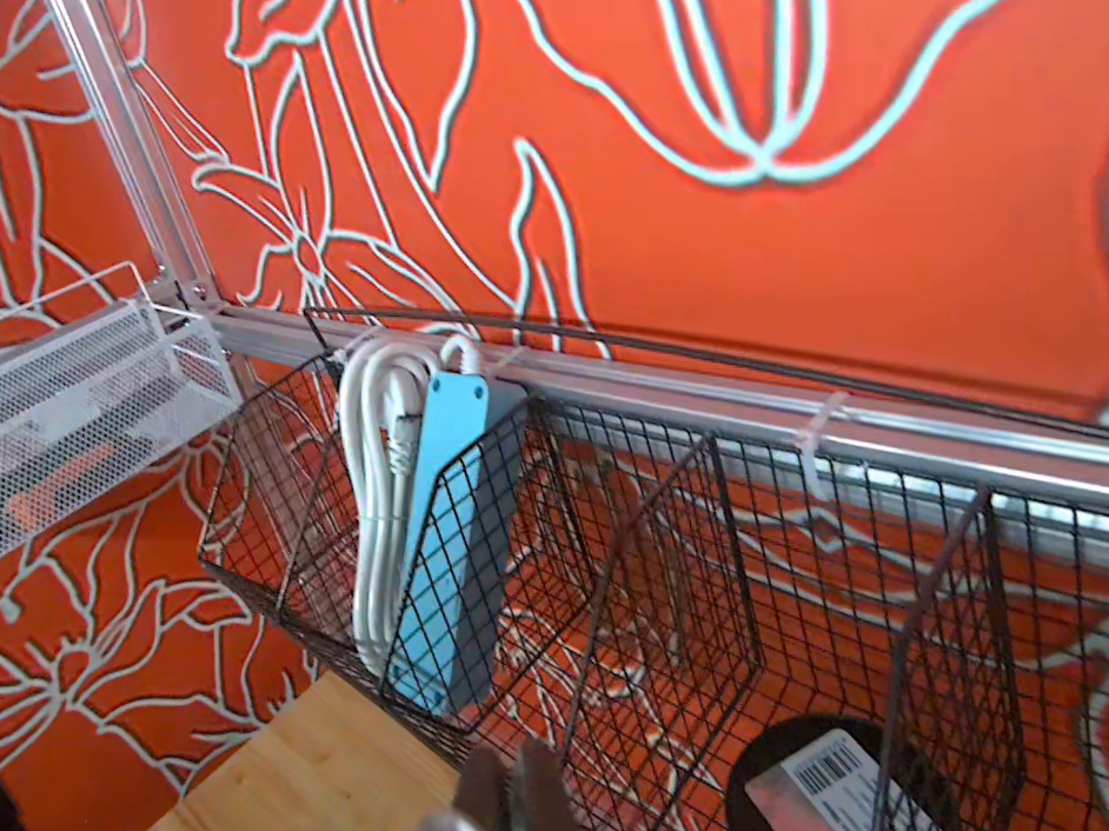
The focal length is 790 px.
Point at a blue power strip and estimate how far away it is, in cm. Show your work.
Position in the image: (460, 518)
Endpoints: (415, 540), (510, 552)
Size in pixels = sqrt((510 - 415)^2 + (552 - 540)^2) = 96 px
Actual size: about 5.0 cm
Depth = focal length * actual size / size in pixels = 790 * 5.0 / 96 = 41.1 cm
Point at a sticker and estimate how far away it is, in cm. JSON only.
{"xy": [814, 792], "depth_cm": 30.6}
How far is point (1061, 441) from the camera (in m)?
0.268
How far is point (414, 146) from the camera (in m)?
0.470
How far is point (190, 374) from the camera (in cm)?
65.5
